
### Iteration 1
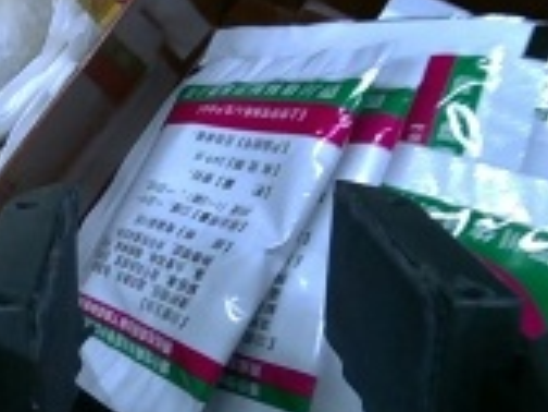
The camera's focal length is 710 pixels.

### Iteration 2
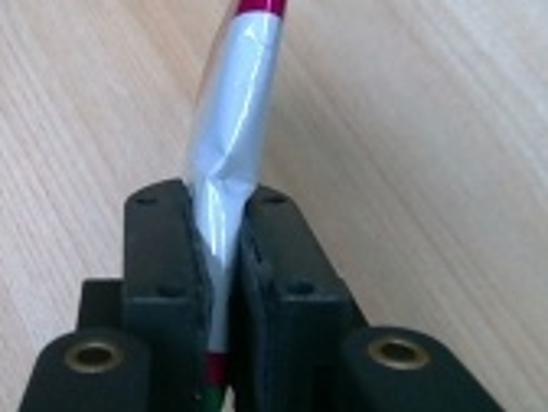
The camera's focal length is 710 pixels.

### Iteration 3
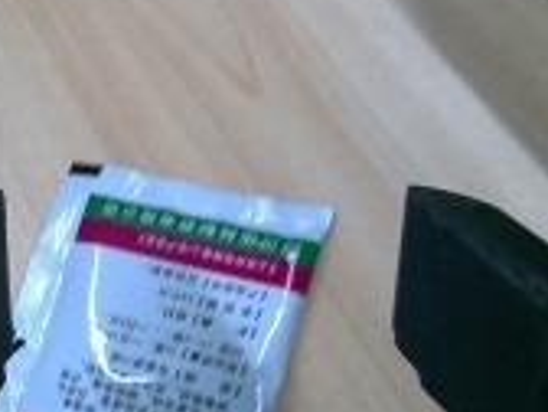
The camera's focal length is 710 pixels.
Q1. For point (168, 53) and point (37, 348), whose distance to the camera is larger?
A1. point (168, 53)

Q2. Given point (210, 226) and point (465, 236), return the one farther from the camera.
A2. point (210, 226)

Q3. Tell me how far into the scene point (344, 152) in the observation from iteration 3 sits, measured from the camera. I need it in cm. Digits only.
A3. 18.3

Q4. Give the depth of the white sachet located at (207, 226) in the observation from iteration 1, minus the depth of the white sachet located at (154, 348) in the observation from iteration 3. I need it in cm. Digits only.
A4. -2.7

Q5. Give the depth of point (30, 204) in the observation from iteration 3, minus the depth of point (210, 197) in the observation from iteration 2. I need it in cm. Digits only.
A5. 8.4

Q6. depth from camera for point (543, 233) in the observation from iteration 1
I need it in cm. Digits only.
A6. 12.9

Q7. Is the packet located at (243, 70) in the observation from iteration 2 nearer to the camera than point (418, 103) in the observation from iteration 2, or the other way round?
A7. packet located at (243, 70) in the observation from iteration 2

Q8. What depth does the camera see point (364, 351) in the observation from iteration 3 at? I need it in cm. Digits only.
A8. 16.6

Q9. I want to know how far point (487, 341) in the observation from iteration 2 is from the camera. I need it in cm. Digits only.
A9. 15.5

